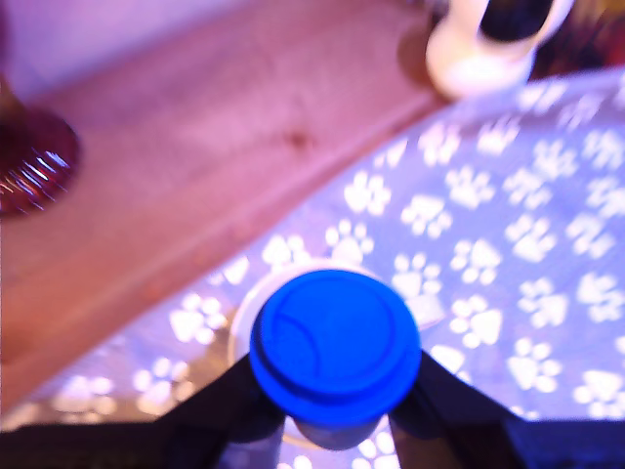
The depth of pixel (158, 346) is 0.266 m.
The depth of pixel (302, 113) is 0.343 m.
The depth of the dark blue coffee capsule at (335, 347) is 0.084 m.
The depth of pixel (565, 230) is 0.309 m.
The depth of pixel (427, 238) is 0.302 m.
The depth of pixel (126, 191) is 0.311 m.
